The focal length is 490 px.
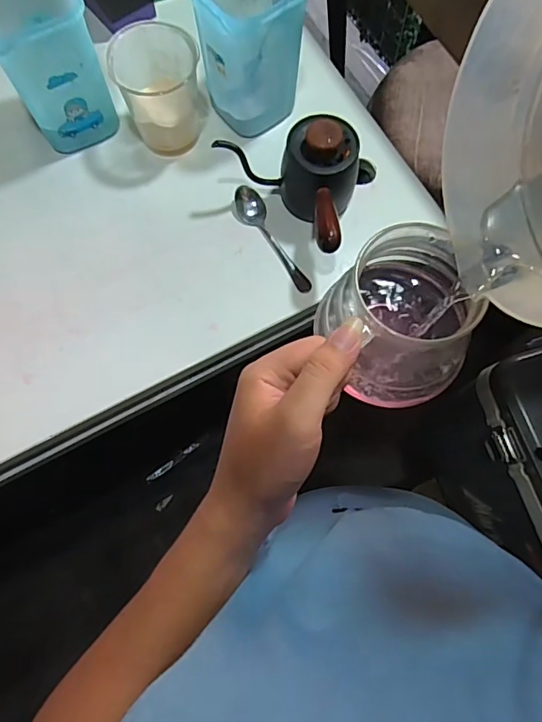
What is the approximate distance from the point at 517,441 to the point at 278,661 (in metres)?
0.487

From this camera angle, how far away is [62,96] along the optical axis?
1.640 ft

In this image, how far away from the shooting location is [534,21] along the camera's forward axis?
0.763 feet

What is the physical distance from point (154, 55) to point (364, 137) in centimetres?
24.5

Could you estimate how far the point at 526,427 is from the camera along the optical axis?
593 millimetres

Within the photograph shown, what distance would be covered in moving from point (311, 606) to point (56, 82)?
19.93 inches

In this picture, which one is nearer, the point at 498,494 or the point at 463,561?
the point at 463,561

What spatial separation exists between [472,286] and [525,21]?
0.415 feet

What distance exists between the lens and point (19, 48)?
0.443 meters

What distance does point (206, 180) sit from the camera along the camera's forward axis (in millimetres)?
559

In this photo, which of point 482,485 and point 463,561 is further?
point 482,485

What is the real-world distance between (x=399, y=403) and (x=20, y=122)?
0.511 meters

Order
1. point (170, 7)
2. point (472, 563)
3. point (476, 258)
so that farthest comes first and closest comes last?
point (170, 7)
point (472, 563)
point (476, 258)

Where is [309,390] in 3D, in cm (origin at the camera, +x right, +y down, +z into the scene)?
(2.0, 1.5, 25.3)

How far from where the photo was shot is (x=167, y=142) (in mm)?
531

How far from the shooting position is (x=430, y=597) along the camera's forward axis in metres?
0.269

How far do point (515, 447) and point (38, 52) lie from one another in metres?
0.662

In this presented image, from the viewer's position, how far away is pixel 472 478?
81.9cm

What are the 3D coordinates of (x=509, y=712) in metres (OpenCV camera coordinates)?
(0.092, 0.135, 0.189)

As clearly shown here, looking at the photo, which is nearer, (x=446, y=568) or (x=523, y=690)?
(x=523, y=690)

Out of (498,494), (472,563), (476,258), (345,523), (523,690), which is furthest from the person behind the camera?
(498,494)

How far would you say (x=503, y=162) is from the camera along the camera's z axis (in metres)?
0.271

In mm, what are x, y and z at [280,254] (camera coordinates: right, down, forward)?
(10, -115, 530)
